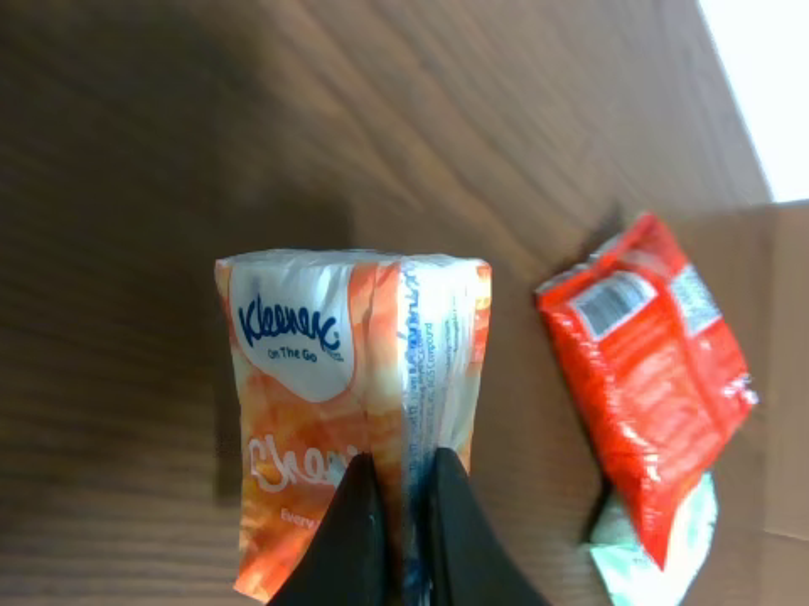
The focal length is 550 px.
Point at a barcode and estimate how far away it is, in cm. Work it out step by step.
Location: (616, 297)
Opposite edges: (600, 281), (628, 320)
Apparent size = √((628 - 600)² + (320 - 281)²) = 48 px
Real size ≈ 2.1 cm
Depth = focal length × real size / apparent size = 550 × 2.1 / 48 = 24.1 cm
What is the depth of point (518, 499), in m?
0.234
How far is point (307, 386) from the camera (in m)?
0.095
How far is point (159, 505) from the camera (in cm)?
12.4
